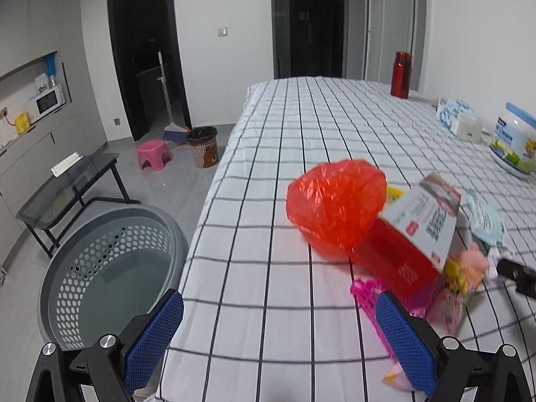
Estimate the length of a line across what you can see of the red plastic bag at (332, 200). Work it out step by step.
True span ≈ 9.1 cm
Endpoints: (307, 240), (360, 159)
Span in the image = √((360 - 307)² + (240 - 159)²) = 97 px
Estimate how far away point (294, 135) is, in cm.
42.8
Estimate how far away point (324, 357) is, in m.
0.158
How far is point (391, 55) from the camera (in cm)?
153.8
